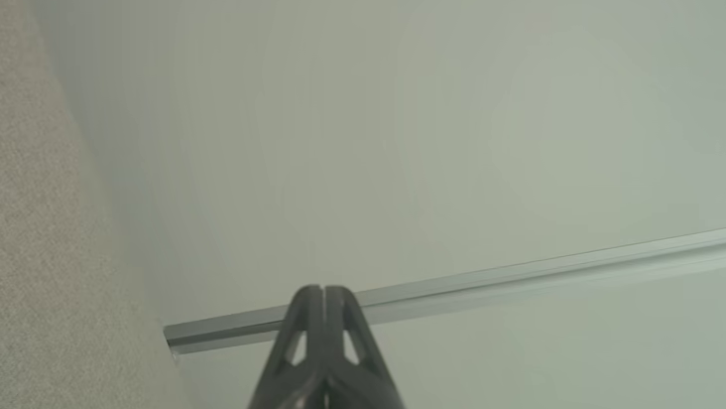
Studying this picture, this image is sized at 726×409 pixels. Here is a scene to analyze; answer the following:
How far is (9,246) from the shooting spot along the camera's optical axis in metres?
0.233

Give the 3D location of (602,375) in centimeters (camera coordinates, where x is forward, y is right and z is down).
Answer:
(86.3, 43.2, 30.8)

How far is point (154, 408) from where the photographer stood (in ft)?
1.152

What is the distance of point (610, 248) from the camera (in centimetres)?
76.4

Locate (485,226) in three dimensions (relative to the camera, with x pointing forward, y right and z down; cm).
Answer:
(73.3, 18.1, 3.4)

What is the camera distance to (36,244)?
257mm

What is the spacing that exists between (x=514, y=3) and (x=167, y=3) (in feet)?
1.365

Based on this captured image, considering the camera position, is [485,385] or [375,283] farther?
[485,385]

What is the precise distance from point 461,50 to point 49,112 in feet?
1.589

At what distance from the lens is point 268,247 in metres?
0.704

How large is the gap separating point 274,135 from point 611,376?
72.5 cm

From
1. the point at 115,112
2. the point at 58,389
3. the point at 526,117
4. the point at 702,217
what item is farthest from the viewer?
the point at 702,217

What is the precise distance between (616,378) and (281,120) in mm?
740

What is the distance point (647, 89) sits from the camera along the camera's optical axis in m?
0.686

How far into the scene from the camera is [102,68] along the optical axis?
1.951 feet

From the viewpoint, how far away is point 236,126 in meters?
0.640

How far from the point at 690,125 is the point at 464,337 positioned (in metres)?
0.448

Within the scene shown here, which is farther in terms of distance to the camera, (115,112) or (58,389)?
(115,112)

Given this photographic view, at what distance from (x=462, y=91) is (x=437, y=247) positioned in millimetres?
224

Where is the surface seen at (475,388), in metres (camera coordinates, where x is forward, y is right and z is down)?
(0.844, 0.201, 0.328)

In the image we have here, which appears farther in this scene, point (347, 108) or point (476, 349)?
point (476, 349)

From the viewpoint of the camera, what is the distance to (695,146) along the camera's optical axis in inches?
28.37

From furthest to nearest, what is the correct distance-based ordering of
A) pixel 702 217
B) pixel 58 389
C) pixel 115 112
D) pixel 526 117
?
1. pixel 702 217
2. pixel 526 117
3. pixel 115 112
4. pixel 58 389
